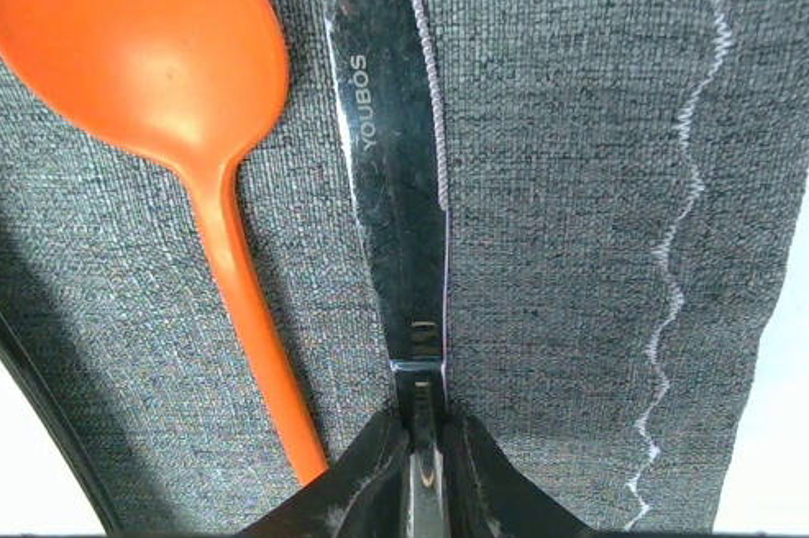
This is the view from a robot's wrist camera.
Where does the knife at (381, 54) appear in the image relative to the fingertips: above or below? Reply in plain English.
In the image, the knife at (381, 54) is above the fingertips.
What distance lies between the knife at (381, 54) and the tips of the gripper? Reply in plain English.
The separation between the fingertips and the knife at (381, 54) measures 8.2 centimetres.
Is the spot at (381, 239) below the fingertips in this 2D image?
No.
